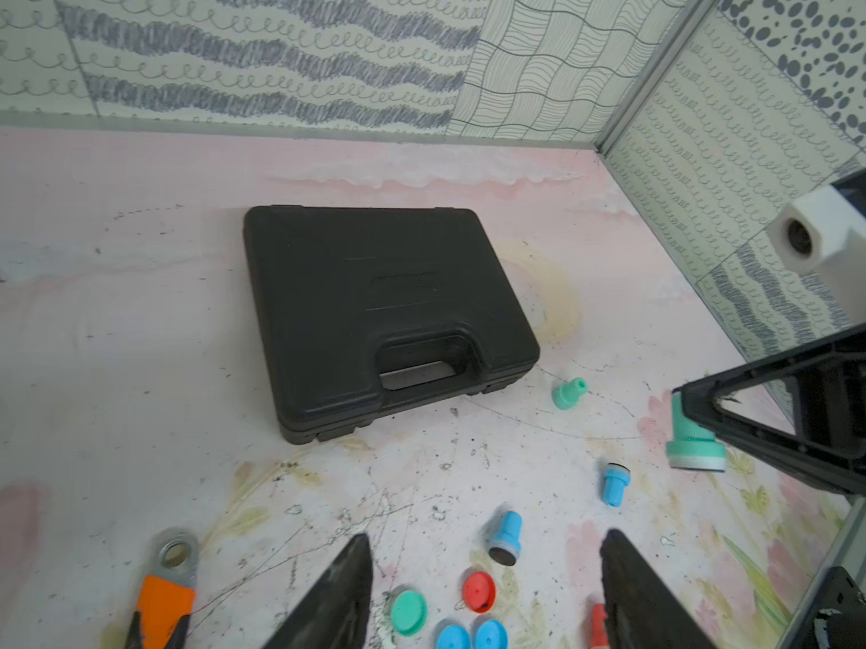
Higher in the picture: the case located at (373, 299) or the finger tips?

the case located at (373, 299)

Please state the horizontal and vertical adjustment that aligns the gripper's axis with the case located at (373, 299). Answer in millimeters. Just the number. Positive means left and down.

[+96, +34]

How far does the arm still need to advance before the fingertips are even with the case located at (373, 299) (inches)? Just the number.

9.5

